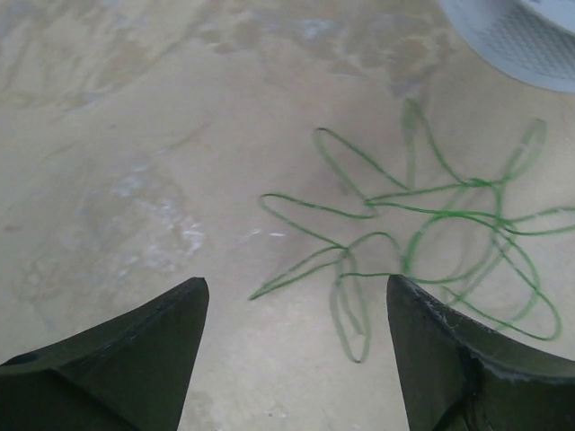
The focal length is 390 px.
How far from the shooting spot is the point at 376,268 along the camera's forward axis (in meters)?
0.250

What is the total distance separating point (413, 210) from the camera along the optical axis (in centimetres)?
24.6

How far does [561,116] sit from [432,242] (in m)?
0.114

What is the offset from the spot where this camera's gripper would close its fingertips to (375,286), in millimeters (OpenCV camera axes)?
(54, 21, 102)

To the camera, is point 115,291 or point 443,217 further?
point 115,291

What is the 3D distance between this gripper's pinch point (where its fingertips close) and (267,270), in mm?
116

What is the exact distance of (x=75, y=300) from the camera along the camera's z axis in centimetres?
28.5

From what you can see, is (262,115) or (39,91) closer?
(262,115)

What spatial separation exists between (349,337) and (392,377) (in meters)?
0.038

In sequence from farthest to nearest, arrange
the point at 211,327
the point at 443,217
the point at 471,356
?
the point at 211,327
the point at 443,217
the point at 471,356

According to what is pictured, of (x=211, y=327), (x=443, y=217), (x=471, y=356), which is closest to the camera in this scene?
(x=471, y=356)

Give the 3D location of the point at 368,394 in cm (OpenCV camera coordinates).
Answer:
(5.4, 11.9, 25.1)

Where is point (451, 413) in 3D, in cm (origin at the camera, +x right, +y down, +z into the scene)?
(3.5, 4.2, 7.9)

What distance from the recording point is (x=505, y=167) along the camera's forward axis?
0.236 metres

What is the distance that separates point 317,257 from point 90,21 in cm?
22.9

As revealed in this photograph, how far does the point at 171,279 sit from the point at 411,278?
16.3cm

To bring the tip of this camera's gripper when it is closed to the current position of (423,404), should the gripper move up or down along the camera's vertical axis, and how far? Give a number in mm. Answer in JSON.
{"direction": "down", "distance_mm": 24}

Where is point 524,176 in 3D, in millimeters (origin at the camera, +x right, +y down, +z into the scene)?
(151, -25, 234)

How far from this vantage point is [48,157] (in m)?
0.287

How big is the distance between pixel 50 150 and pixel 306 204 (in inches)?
7.38

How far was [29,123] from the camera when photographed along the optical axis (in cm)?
28.9

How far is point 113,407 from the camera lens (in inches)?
3.18

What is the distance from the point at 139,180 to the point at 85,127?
0.055m

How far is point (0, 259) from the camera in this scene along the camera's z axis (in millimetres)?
294

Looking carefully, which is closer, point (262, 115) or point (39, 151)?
point (262, 115)

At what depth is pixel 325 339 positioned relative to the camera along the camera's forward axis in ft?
0.839

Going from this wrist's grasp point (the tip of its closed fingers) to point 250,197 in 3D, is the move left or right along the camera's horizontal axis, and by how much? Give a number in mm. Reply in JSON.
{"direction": "left", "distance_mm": 29}
